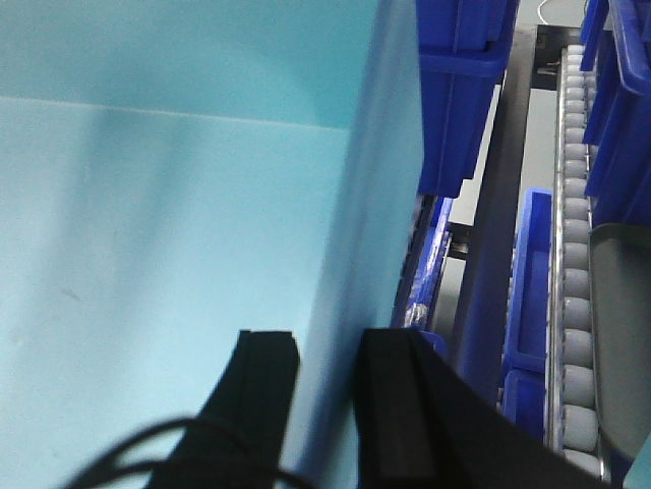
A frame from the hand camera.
Along the camera's viewing axis, point [284, 214] is 24 cm out.
Point [405, 56] has a depth from the camera of 13 cm.
From the viewpoint of this photo, point [315, 47] is 20 cm away.
